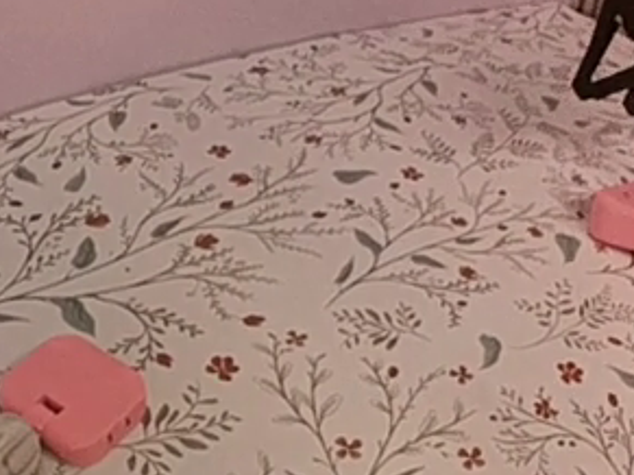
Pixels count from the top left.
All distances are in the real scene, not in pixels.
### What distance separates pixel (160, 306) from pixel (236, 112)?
23.4cm.

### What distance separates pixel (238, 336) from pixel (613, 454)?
21.3cm.

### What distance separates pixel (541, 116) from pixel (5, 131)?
46.0cm.

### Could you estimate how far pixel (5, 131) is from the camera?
54.7cm.

